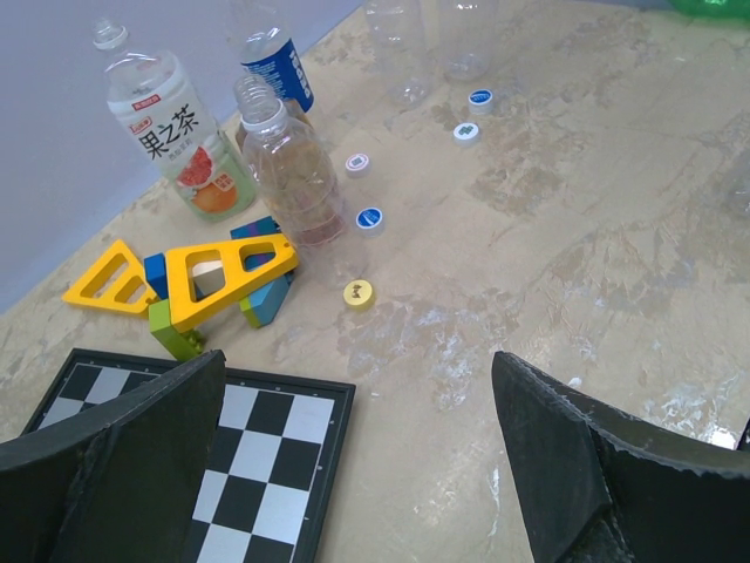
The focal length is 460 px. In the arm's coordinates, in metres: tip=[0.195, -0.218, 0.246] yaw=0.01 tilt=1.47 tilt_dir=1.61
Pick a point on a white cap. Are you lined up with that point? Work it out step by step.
White cap: at (466, 131)
Spot straight below the gripper: (448, 501)
Offset right in the picture ~ 0.059 m
Offset up in the picture ~ 0.390 m
Picture right, in the arm's axes = (cos(yaw), sin(yaw)) = (cos(0.01), sin(0.01)) = (1.000, 0.010)
Picture up, in the arm's axes = (-sin(yaw), cos(yaw)) = (-0.010, 1.000)
Move = offset right * picture right + offset up * picture up = 0.059 * (1.000, 0.010) + 0.390 * (-0.010, 1.000) = (0.055, 0.391) m
New position = tip + move = (0.195, -0.218) + (0.055, 0.391) = (0.250, 0.173) m
Length of the move = sqrt(0.055**2 + 0.391**2) = 0.395 m
Lined up (within 0.02 m)? 0.395 >= 0.02, so no
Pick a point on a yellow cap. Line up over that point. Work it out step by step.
Yellow cap: at (358, 293)
Spot straight below the gripper: (448, 501)
Offset right in the picture ~ -0.069 m
Offset up in the picture ~ 0.184 m
Picture right, in the arm's axes = (cos(yaw), sin(yaw)) = (cos(0.01), sin(0.01)) = (1.000, 0.010)
Picture up, in the arm's axes = (-sin(yaw), cos(yaw)) = (-0.010, 1.000)
Move = offset right * picture right + offset up * picture up = -0.069 * (1.000, 0.010) + 0.184 * (-0.010, 1.000) = (-0.071, 0.183) m
New position = tip + move = (0.195, -0.218) + (-0.071, 0.183) = (0.124, -0.035) m
Length of the move = sqrt((-0.071)**2 + 0.183**2) = 0.196 m
Lined up already (within 0.02 m)? 0.196 >= 0.02, so no
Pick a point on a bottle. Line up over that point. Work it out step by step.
Bottle: at (152, 99)
Spot straight below the gripper: (448, 501)
Offset right in the picture ~ -0.227 m
Offset up in the picture ~ 0.326 m
Picture right, in the arm's axes = (cos(yaw), sin(yaw)) = (cos(0.01), sin(0.01)) = (1.000, 0.010)
Picture up, in the arm's axes = (-sin(yaw), cos(yaw)) = (-0.010, 1.000)
Move = offset right * picture right + offset up * picture up = -0.227 * (1.000, 0.010) + 0.326 * (-0.010, 1.000) = (-0.230, 0.324) m
New position = tip + move = (0.195, -0.218) + (-0.230, 0.324) = (-0.035, 0.106) m
Length of the move = sqrt((-0.230)**2 + 0.324**2) = 0.397 m
Lined up already (within 0.02 m)? 0.397 >= 0.02, so no
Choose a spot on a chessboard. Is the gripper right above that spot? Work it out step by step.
Chessboard: at (266, 486)
Spot straight below the gripper: (448, 501)
Offset right in the picture ~ -0.135 m
Offset up in the picture ~ 0.012 m
Picture right, in the arm's axes = (cos(yaw), sin(yaw)) = (cos(0.01), sin(0.01)) = (1.000, 0.010)
Picture up, in the arm's axes = (-sin(yaw), cos(yaw)) = (-0.010, 1.000)
Move = offset right * picture right + offset up * picture up = -0.135 * (1.000, 0.010) + 0.012 * (-0.010, 1.000) = (-0.135, 0.011) m
New position = tip + move = (0.195, -0.218) + (-0.135, 0.011) = (0.060, -0.207) m
Length of the move = sqrt((-0.135)**2 + 0.011**2) = 0.135 m
Lined up (within 0.02 m)? 0.135 >= 0.02, so no
